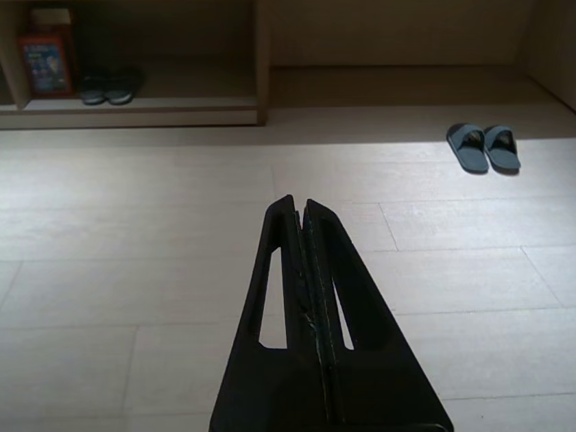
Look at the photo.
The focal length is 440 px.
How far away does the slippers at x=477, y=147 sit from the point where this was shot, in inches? 58.1 in.
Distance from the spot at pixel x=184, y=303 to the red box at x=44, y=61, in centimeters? 104.5 cm.
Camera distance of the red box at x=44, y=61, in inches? 56.7 in.
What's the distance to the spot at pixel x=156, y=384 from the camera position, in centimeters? 78.7 cm.
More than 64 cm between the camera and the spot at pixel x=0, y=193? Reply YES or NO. YES.
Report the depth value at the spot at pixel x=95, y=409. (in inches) 29.2 in.
